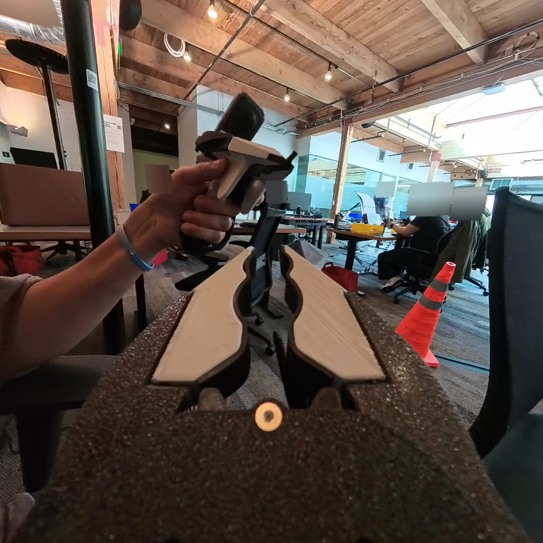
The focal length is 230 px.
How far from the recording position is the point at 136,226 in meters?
0.302

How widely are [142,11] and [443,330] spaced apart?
16.938 feet

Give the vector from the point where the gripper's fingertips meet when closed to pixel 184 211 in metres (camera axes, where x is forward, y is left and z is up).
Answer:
(0.134, 0.108, 0.060)

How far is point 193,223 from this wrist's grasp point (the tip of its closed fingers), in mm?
152

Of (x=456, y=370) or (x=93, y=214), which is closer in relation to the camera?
(x=93, y=214)

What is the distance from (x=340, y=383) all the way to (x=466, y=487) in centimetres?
2.9

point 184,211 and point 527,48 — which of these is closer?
point 184,211

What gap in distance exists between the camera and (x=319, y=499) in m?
0.040

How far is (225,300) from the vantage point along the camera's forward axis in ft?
0.298

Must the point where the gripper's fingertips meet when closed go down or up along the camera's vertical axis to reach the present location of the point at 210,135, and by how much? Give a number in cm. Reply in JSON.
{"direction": "up", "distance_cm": 12.2}

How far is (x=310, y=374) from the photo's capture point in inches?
2.72

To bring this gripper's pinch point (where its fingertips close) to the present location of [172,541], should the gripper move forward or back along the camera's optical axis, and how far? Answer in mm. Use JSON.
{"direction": "back", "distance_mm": 115}

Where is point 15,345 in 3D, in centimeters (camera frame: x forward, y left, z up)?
(28.2, 31.6, -9.1)

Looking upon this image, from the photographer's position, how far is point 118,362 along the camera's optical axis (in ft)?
0.222

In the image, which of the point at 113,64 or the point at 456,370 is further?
the point at 113,64

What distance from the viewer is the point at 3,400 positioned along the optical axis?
274mm

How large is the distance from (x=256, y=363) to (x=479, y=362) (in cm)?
155.5

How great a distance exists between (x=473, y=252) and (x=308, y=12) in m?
3.606

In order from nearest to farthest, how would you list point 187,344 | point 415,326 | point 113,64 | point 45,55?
point 187,344, point 415,326, point 45,55, point 113,64

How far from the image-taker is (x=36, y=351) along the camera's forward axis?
0.293 m

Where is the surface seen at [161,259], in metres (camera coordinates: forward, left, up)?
(3.187, 1.537, 0.168)

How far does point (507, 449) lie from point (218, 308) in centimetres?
81.5

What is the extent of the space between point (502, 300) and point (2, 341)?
2.329 ft

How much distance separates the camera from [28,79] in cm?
467.6

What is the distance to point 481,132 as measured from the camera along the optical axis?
477.1cm

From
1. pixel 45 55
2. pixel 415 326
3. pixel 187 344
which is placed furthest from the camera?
pixel 45 55

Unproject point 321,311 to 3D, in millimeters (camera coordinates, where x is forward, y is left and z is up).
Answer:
(86, -19, -15)
